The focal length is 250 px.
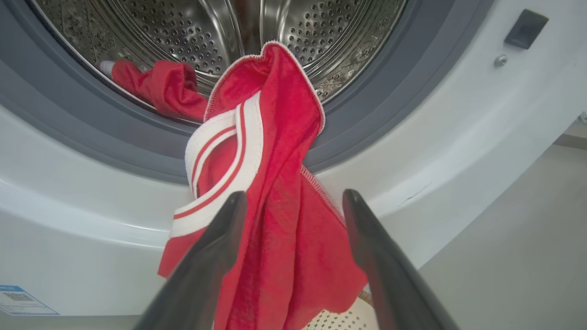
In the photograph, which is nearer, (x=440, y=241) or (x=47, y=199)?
(x=47, y=199)

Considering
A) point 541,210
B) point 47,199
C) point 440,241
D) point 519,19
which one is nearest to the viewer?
point 519,19

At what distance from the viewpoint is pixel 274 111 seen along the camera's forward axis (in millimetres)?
193

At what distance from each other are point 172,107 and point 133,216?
11.5cm

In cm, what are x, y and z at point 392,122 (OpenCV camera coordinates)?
(8.0, -3.4, 19.7)

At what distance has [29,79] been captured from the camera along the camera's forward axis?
0.488 feet

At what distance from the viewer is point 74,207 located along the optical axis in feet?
0.72

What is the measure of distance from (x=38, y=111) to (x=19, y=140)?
0.126ft

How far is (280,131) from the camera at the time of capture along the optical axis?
7.81 inches

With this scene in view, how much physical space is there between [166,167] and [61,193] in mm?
99

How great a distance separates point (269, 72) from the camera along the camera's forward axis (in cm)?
20.9

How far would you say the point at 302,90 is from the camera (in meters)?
0.20

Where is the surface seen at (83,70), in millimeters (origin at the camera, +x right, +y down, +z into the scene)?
(-184, -83, 205)

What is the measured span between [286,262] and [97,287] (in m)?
0.29

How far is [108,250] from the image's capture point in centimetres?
25.4

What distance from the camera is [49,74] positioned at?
0.17 metres

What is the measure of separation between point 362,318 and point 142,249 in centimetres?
30.1

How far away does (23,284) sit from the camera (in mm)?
297

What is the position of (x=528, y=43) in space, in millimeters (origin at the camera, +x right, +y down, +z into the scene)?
(162, -84, 159)

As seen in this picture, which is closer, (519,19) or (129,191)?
(519,19)

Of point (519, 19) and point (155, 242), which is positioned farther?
point (155, 242)

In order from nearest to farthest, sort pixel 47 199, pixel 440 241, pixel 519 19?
pixel 519 19 < pixel 47 199 < pixel 440 241

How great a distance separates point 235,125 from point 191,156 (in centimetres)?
4.5
